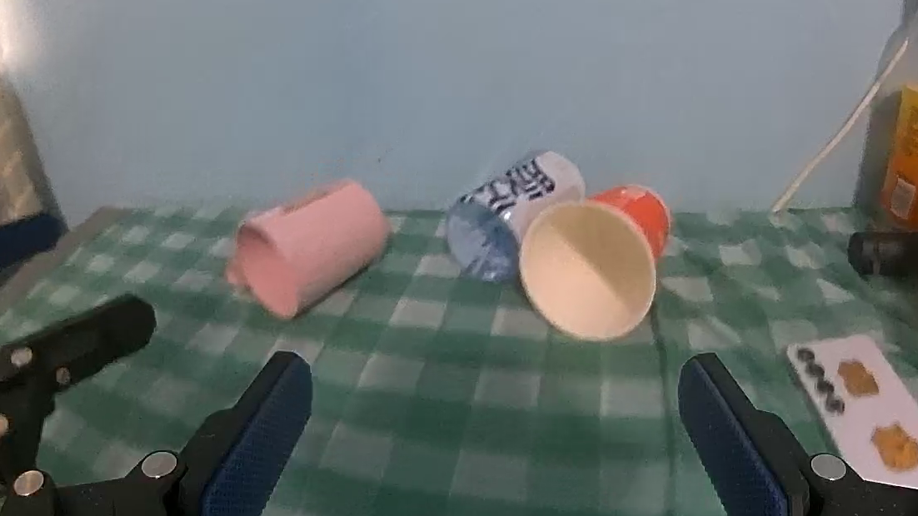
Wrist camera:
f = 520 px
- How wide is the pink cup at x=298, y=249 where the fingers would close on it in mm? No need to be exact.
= 68
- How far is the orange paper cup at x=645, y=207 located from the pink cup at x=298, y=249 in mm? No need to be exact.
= 230
